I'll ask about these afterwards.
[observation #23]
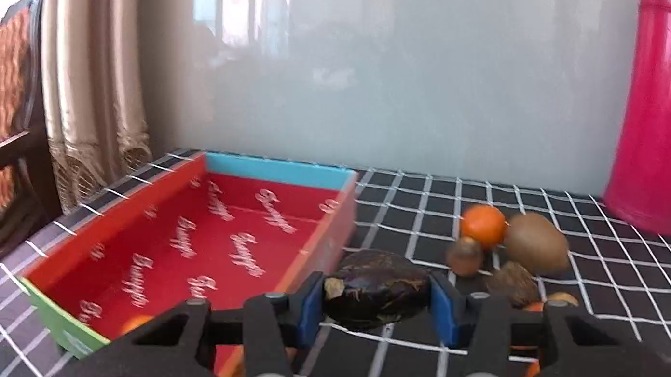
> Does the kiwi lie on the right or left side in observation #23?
right
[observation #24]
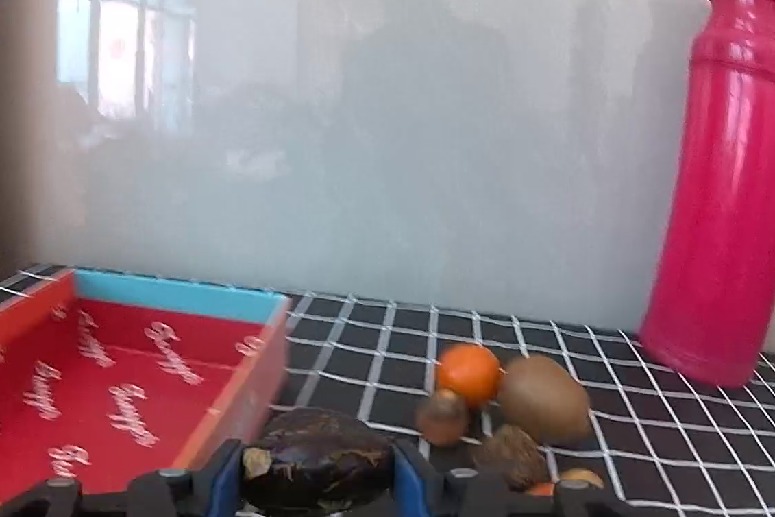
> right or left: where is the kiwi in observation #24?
right
